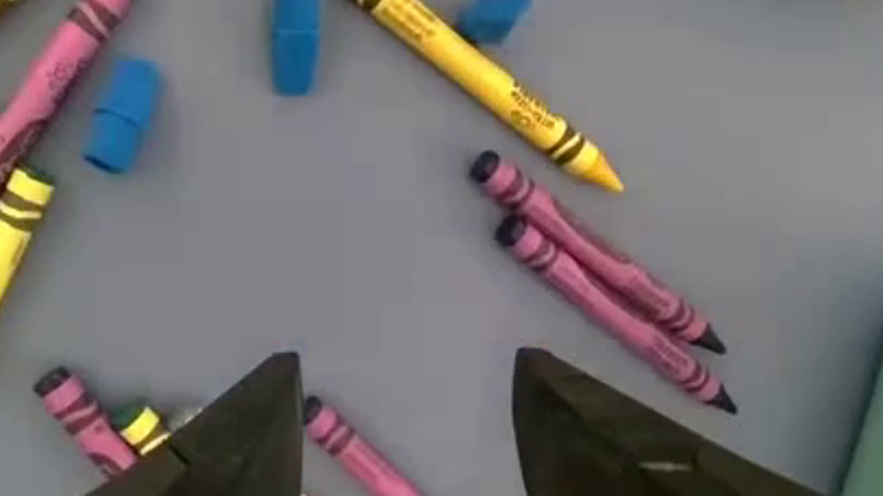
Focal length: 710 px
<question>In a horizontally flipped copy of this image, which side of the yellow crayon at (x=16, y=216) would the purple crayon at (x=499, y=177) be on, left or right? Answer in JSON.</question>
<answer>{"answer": "left"}</answer>
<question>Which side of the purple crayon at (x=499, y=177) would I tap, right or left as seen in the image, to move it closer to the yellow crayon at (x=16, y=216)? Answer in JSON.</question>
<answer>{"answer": "right"}</answer>
